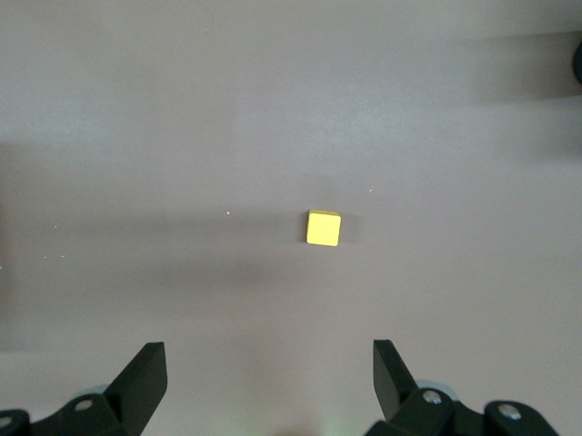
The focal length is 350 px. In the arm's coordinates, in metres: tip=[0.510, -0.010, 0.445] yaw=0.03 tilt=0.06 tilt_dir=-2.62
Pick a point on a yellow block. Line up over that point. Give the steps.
Yellow block: pixel (324, 222)
Going straight down, the gripper lands at: (298, 216)
Offset right in the image ≈ 0.043 m
Offset up in the image ≈ -0.004 m
Image right, in the arm's axes = (cos(yaw), sin(yaw)) = (cos(0.03), sin(0.03)) = (1.000, 0.030)
Image up, in the arm's axes = (-sin(yaw), cos(yaw)) = (-0.030, 1.000)
Move = offset right · image right + offset up · image up = 0.043 · (1.000, 0.030) + (-0.004) · (-0.030, 1.000) = (0.043, -0.003) m
Target = tip + move = (0.510, -0.010) + (0.043, -0.003) = (0.553, -0.013) m
Length of the move = √(0.043² + (-0.003)²) = 0.043 m
Lined up to begin with (within 0.02 m)? 0.043 ≥ 0.02, so no
